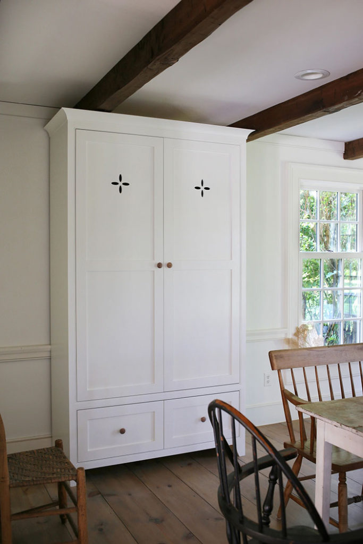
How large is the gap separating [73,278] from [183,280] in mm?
708

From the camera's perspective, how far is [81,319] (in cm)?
303

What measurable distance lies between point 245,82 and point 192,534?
2.42m

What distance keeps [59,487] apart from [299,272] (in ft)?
8.71

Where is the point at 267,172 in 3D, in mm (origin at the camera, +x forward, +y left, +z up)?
(4133, -693, 798)

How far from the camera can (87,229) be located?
119 inches

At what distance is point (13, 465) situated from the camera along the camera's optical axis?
234cm

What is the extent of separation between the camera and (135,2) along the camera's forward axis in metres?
2.04

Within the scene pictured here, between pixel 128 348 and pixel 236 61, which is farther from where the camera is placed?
pixel 128 348

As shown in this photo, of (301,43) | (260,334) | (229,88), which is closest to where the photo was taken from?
(301,43)

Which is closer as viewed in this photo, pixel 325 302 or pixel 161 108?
pixel 161 108

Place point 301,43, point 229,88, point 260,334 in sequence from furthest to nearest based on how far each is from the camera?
point 260,334, point 229,88, point 301,43

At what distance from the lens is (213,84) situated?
9.76ft

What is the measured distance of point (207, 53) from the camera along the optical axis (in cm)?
252

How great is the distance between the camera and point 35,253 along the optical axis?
3.39 meters

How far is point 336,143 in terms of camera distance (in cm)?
448

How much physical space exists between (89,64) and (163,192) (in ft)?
2.91

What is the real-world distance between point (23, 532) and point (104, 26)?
2.43 meters

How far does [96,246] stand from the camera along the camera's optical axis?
3.06 m

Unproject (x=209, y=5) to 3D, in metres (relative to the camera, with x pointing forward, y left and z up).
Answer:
(1.78, -0.10, 0.92)

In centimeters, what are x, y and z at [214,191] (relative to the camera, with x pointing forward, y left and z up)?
(340, -22, 53)

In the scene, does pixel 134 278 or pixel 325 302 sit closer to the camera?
pixel 134 278

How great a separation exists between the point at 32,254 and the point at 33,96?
0.99 meters
